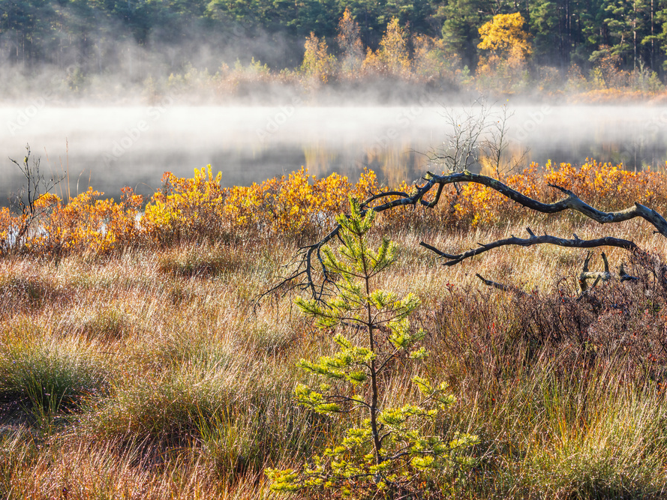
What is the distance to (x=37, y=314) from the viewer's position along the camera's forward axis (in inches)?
338

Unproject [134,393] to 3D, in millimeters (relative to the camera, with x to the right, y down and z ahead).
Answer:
(-1087, 788, 5690)

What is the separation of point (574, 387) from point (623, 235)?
8055 millimetres

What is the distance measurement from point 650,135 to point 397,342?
55.2 meters

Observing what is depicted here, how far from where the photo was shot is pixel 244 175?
3518cm

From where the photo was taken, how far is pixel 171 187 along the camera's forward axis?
1690 cm

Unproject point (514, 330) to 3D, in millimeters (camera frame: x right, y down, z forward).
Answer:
(1198, 532, 6872)

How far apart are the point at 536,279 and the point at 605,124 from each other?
69119mm

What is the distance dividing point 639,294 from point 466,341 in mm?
1106

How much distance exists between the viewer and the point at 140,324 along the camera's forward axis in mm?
8155

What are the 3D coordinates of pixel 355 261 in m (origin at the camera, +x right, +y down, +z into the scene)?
(0.07, 0.04, 3.56)

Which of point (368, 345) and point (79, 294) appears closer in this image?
point (368, 345)

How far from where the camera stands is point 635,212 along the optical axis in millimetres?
6931

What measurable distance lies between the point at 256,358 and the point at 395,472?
2.78 m

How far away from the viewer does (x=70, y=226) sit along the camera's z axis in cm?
1616

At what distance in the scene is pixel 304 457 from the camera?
5.13 m

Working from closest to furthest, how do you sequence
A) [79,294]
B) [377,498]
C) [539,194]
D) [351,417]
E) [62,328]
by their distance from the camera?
1. [377,498]
2. [351,417]
3. [62,328]
4. [79,294]
5. [539,194]

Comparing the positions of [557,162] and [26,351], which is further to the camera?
[557,162]

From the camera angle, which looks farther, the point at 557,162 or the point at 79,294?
the point at 557,162

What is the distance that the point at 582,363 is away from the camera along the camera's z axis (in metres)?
5.73

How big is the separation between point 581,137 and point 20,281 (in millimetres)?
49273

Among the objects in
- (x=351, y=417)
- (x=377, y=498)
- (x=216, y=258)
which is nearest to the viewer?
(x=377, y=498)

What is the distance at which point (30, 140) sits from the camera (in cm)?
5800
